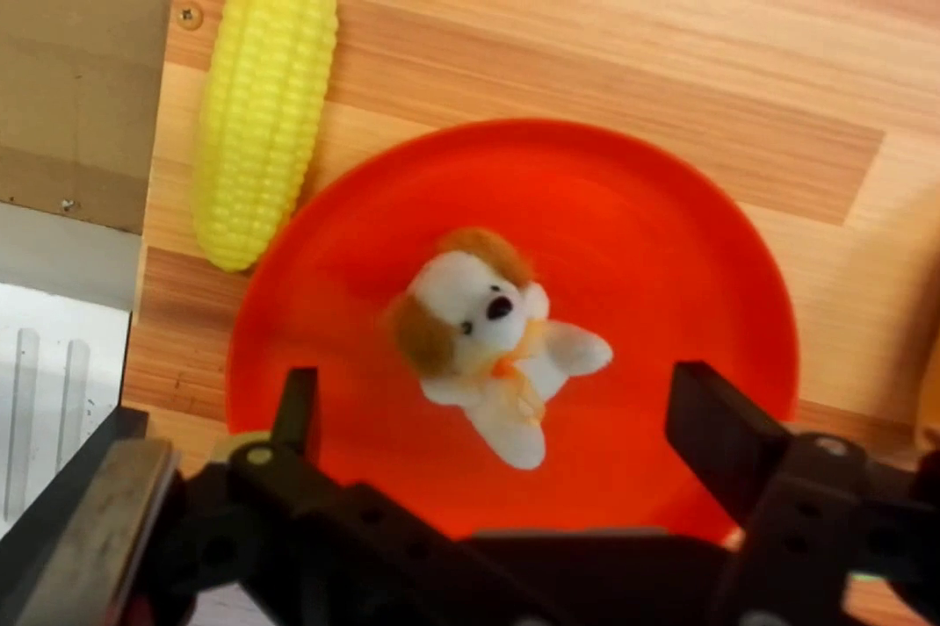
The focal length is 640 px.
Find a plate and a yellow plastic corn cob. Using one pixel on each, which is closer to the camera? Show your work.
Plate: at (643, 247), depth ~ 21.1 cm
Yellow plastic corn cob: at (276, 42), depth ~ 17.2 cm
Compare the depths: 17.2 < 21.1
Answer: yellow plastic corn cob
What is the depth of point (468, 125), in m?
0.191
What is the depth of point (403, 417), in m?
0.225
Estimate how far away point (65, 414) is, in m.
0.242
